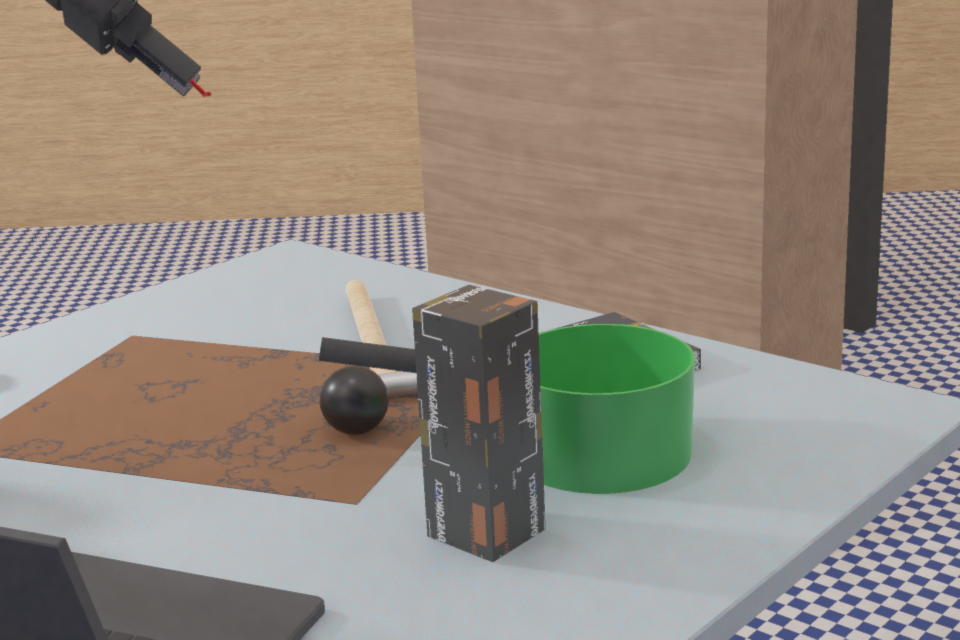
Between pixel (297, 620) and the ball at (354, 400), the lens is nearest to pixel (297, 620).
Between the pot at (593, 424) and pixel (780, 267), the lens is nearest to the pot at (593, 424).
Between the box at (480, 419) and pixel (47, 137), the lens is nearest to the box at (480, 419).
